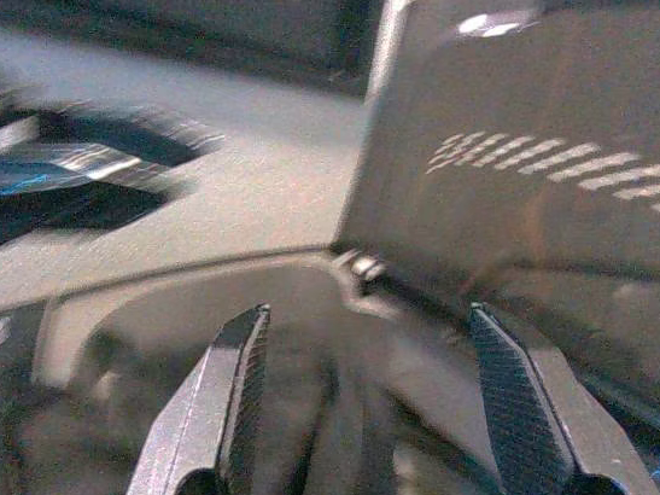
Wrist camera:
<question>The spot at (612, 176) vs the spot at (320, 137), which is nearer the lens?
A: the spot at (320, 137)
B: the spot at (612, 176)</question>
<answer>B: the spot at (612, 176)</answer>
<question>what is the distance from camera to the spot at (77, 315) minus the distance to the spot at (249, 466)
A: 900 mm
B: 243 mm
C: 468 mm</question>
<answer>B: 243 mm</answer>
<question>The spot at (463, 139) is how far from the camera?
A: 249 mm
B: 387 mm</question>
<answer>B: 387 mm</answer>
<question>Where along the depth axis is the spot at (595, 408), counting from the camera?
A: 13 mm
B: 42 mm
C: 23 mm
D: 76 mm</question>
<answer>D: 76 mm</answer>
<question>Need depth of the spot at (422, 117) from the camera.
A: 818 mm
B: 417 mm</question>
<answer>B: 417 mm</answer>
